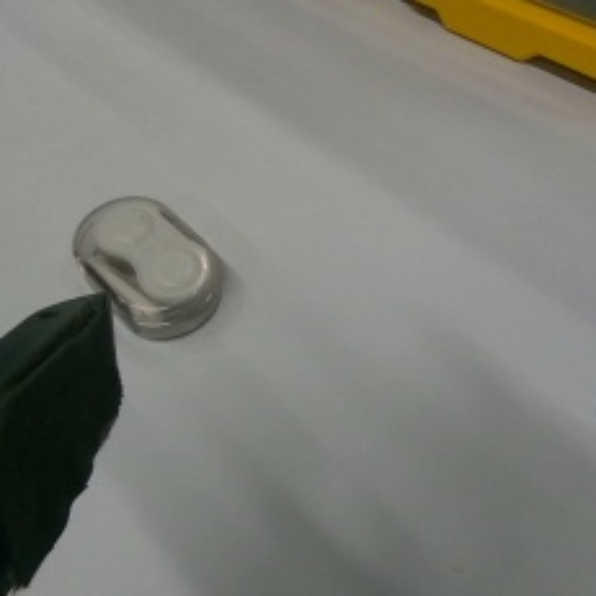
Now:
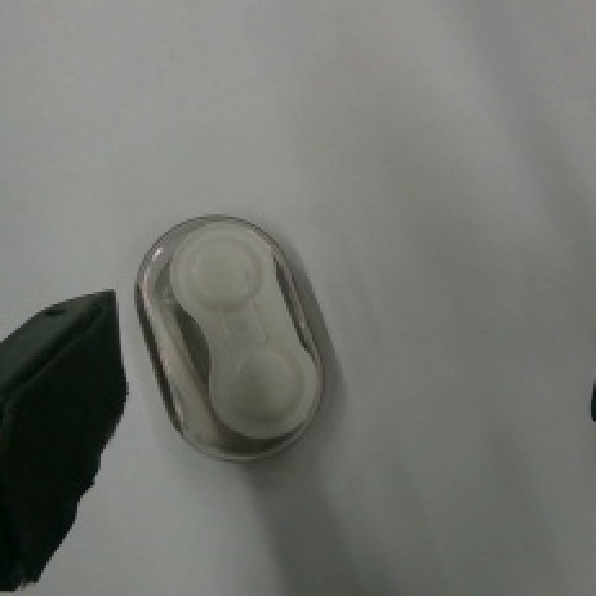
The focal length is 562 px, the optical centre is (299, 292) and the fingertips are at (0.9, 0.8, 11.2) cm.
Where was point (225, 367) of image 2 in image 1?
[145, 270]
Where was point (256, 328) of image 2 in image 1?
[156, 245]
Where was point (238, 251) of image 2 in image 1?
[135, 211]
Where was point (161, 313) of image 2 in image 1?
[97, 261]
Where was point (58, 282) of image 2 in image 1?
[36, 292]
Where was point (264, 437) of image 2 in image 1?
[183, 295]
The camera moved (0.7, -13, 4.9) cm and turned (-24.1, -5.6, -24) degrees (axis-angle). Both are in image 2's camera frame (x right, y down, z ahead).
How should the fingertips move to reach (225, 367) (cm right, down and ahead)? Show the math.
In image 1: (145, 270)
Lens distortion: small
Corrected for the turn = (145, 270) rotated by (24.1, 5.6, 24) degrees = (263, -36)
Disparity in y = -36 - 367 = -403 px
Pixels from centre = -36 - 292 = -328 px
Depth = (focal length * move down - pixels from centre * move ahead) / disparity = (562 * (-13) - (-328) * 4.9) / (-403) = (-7306 - (-1607.2)) / (-403) = -5698.8 / (-403) = 14.1 cm
Right of the camera = (x - centre x) * depth / focal length = (225 - 299) * 14.1 / 562 = -1.9 cm
Down from the camera = (y - centre y) * depth / focal length = (367 - 292) * 14.1 / 562 = 1.9 cm
Offset = (right, down, depth) - fingertips = (-1.9, 1.9, 14.1) - (0.9, 0.8, 11.2) = (-2.8, 1.1, 2.9) cm
Between the fingers? no
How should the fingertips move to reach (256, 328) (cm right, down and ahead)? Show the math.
In image 1: (156, 245)
Lens distortion: small
Corrected for the turn = (156, 245) rotated by (24.1, 5.6, 24) degrees = (284, -61)
Disparity in y = -61 - 328 = -389 px
Pixels from centre = -61 - 292 = -353 px
Depth = (focal length * move down - pixels from centre * move ahead) / disparity = (562 * (-13) - (-353) * 4.9) / (-389) = (-7306 - (-1729.7)) / (-389) = -5576.3 / (-389) = 14.3 cm
Right of the camera = (x - centre x) * depth / focal length = (256 - 299) * 14.3 / 562 = -1.1 cm
Down from the camera = (y - centre y) * depth / focal length = (328 - 292) * 14.3 / 562 = 0.9 cm
Offset = (right, down, depth) - fingertips = (-1.1, 0.9, 14.3) - (0.9, 0.8, 11.2) = (-2.0, 0.1, 3.1) cm
Between the fingers? no
